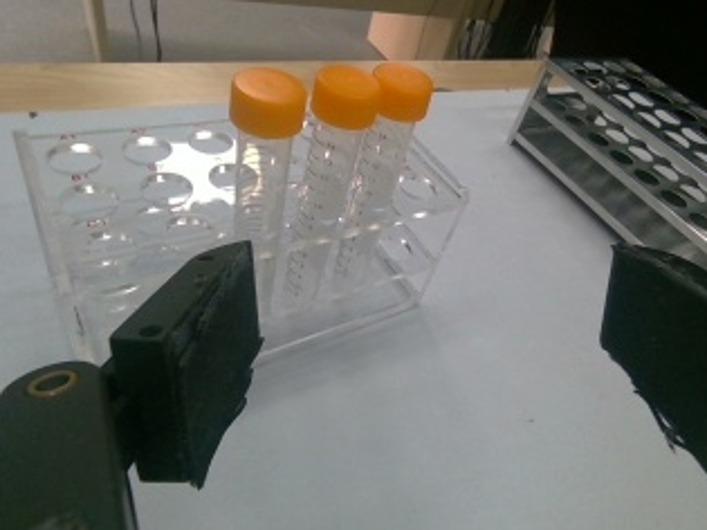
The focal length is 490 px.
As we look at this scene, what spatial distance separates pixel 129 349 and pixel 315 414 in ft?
0.484

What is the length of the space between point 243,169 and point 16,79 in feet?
1.014

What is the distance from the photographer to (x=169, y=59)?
5.751 feet

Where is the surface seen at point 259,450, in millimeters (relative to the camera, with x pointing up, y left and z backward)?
(-71, 36, -188)

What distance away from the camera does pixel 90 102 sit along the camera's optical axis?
0.356 meters

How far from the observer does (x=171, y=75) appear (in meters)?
0.404

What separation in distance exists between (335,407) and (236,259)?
0.134m

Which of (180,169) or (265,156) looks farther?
(180,169)

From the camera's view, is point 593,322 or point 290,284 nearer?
point 290,284

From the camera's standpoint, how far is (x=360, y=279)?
22.2cm

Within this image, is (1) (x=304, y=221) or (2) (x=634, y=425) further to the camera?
(2) (x=634, y=425)

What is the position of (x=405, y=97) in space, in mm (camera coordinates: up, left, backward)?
(54, -17, -155)

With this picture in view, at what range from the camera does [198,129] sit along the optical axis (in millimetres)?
203

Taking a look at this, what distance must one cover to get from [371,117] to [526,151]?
0.285 m

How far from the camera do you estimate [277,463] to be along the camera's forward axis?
0.186 meters

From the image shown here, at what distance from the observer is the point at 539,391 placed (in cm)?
23.2

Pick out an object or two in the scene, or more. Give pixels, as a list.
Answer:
- clear rack (131,187)

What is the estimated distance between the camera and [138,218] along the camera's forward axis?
0.536 ft
